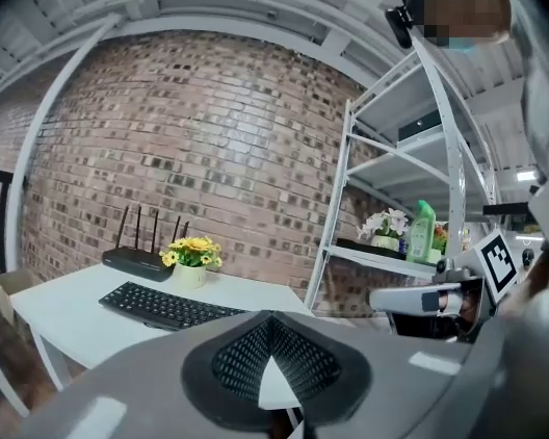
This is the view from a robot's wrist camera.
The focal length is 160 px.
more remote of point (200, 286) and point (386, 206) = point (386, 206)
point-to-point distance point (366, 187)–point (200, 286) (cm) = 100
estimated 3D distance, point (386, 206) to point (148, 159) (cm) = 147
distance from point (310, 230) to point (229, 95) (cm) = 89
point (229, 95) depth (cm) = 75
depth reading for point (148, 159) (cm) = 64
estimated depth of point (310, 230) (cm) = 83
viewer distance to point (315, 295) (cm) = 75
